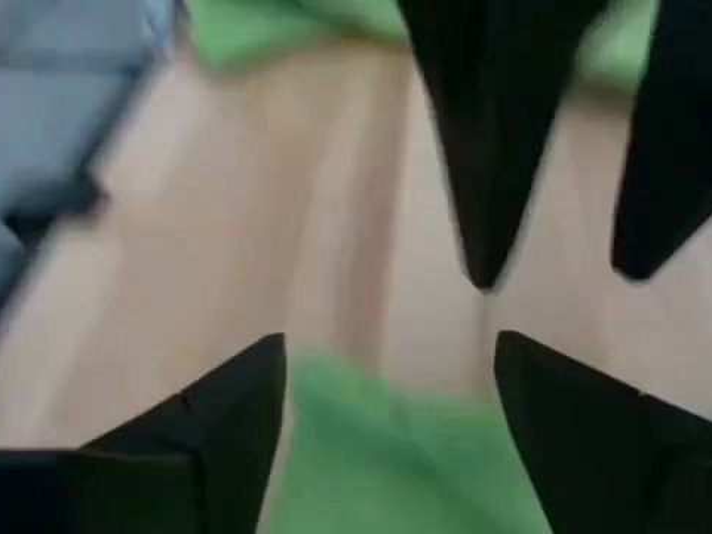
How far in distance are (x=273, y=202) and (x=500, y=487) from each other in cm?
17.4

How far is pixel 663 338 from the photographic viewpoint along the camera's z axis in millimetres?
205

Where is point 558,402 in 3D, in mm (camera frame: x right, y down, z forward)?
(34, 23, 80)

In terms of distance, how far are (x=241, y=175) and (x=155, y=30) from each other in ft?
0.569

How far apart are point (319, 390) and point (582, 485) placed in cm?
13.7

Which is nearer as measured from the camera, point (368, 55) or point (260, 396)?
point (260, 396)

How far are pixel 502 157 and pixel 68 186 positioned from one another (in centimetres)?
26.2

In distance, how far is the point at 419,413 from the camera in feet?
0.635

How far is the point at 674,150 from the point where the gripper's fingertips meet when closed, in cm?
8.8

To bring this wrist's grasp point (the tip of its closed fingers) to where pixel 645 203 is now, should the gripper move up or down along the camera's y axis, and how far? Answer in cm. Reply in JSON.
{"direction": "up", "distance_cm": 3.6}

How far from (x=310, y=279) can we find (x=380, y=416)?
0.074 meters

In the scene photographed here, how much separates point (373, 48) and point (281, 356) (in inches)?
11.73

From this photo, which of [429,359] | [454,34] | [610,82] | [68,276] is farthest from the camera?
[610,82]

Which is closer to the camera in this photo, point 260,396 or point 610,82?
point 260,396

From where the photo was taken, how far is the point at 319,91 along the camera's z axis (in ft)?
1.031

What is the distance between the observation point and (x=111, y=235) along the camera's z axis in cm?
25.6

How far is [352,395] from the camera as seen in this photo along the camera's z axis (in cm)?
19.9

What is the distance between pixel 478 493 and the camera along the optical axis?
0.576ft

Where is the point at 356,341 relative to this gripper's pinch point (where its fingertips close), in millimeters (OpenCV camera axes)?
(-8, 14, 103)

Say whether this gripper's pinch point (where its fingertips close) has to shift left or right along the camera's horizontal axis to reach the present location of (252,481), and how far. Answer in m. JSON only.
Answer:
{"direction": "left", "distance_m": 0.025}

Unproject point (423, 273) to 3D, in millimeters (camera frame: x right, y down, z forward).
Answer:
(32, 3, 230)

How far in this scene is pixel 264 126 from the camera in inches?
11.72

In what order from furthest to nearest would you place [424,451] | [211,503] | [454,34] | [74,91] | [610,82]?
[74,91], [610,82], [424,451], [454,34], [211,503]

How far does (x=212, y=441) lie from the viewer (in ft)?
0.202

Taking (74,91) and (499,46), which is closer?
(499,46)

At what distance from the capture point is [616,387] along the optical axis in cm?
7.7

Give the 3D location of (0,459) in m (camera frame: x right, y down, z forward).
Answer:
(-0.026, 0.014, 0.034)
